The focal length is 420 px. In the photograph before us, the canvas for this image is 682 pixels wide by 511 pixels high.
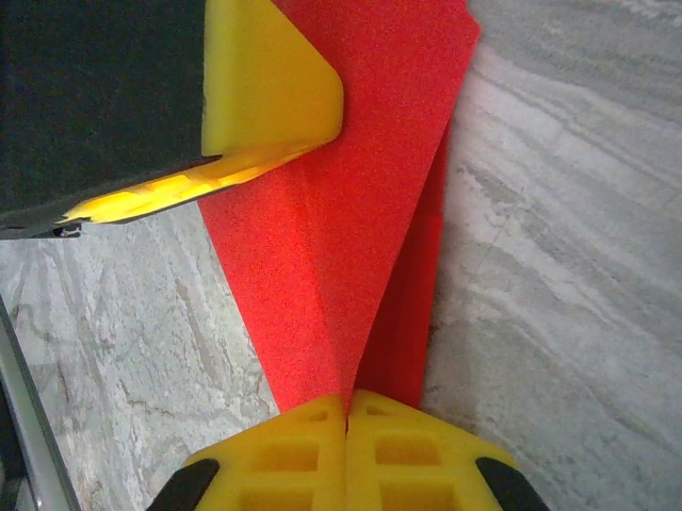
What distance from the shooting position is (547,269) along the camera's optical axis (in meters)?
0.074

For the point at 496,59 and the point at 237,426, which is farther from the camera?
the point at 237,426

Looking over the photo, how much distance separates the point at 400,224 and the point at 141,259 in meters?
0.129

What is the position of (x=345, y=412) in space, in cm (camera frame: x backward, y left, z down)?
(-8.0, -0.1, 3.0)

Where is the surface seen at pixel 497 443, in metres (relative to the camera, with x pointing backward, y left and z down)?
(-0.077, -0.029, 0.035)

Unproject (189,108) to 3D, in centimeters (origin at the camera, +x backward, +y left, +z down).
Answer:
(-7.1, 2.6, -2.5)

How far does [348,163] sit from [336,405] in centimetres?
5.5

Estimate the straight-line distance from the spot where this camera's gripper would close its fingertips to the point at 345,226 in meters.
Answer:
0.043

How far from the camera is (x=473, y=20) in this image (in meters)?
0.084

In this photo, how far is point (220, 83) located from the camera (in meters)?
0.072

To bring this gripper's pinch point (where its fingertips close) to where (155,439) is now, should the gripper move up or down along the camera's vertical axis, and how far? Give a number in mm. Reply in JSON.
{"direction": "down", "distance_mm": 35}

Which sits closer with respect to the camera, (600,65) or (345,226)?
(600,65)

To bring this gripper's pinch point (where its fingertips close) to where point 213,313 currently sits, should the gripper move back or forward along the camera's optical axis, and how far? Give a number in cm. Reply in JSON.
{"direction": "forward", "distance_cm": 4.5}

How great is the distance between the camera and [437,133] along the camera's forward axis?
0.087 m

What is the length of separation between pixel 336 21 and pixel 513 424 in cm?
9.9

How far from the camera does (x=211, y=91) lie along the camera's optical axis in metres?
0.072

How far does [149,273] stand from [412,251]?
0.405ft

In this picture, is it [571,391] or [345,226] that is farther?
[345,226]

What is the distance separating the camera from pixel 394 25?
9.3 cm

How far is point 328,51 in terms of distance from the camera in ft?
0.343

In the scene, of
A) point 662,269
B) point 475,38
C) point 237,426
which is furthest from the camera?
point 237,426

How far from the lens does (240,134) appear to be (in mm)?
75

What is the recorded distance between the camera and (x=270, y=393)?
118mm

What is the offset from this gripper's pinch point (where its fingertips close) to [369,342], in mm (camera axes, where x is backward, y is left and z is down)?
(-1, -5, -16)

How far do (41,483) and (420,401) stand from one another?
0.261m

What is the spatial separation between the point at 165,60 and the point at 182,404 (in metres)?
0.118

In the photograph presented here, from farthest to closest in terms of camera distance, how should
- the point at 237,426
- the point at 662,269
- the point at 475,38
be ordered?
1. the point at 237,426
2. the point at 475,38
3. the point at 662,269
